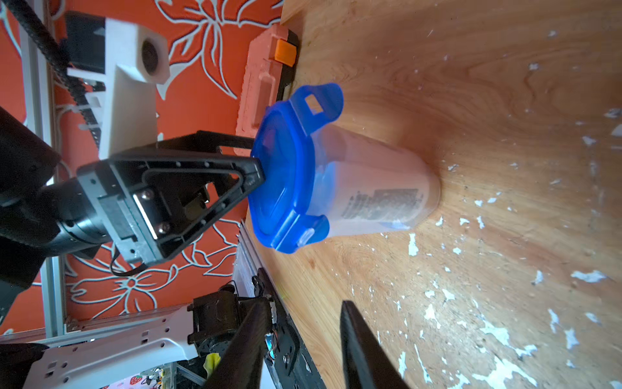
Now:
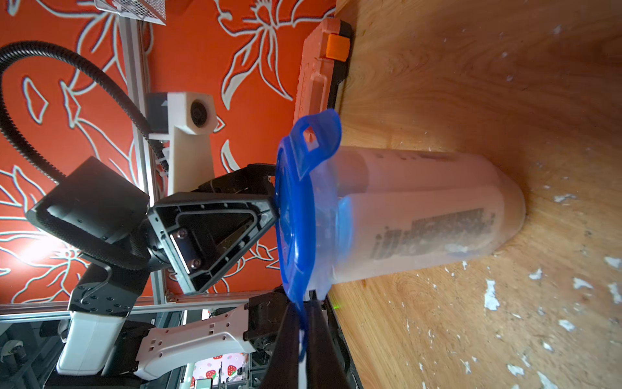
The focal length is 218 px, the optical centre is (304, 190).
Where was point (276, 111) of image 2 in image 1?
[218, 108]
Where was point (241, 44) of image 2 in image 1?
[181, 32]
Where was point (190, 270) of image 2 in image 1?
[158, 235]
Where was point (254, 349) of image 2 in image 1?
[196, 354]
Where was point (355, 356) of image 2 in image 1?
[305, 335]
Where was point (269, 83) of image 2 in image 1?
[212, 77]
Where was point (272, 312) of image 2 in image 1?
[222, 310]
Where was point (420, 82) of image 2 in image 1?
[358, 88]
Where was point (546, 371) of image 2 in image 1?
[447, 287]
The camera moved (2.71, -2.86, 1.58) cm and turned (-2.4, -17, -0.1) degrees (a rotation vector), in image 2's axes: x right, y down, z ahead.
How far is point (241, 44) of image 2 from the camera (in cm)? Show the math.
In image 1: (181, 32)
Lens distortion: small, but non-square pixels can throw off triangulation
Depth ≈ 51.0 cm
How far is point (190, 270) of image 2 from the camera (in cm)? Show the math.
In image 1: (158, 235)
Lens distortion: small
Without the rotation = (158, 235) rotated by (2.4, 17, 0.1) degrees = (239, 220)
Parallax in y = 220 - 270 = -50 px
Pixels from centre = 220 - 190 = 30 px
Depth = (focal length * move down - pixels from centre * move ahead) / parallax = (218 * (-2.86) - 30 * 1.58) / (-50) = (-623.48 - 47.4) / (-50) = -670.88 / (-50) = 13.4 cm
